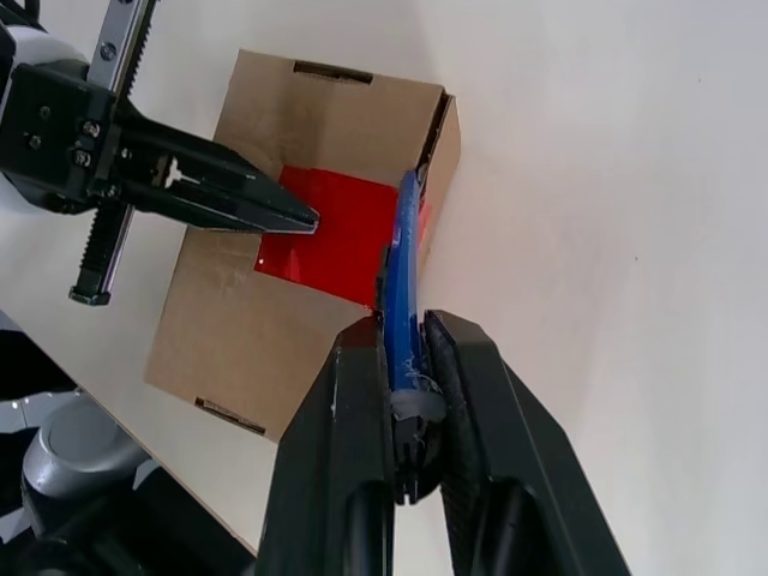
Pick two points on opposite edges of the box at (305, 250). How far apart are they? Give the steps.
Physical span ≈ 13.8 cm
Opposite edges: (252, 430), (358, 72)
Span in pixels = √((358 - 252)² + (430 - 72)²) = 373 px
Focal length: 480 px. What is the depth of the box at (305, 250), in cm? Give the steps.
Depth = focal length × physical span / span in pixels = 480 × 13.8 / 373 = 17.8 cm
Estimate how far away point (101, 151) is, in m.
0.15
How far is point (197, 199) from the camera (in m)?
0.17
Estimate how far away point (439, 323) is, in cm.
8.5
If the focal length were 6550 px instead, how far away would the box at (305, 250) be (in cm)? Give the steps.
Depth = focal length × physical span / span in pixels = 6550 × 13.8 / 373 = 242.3 cm
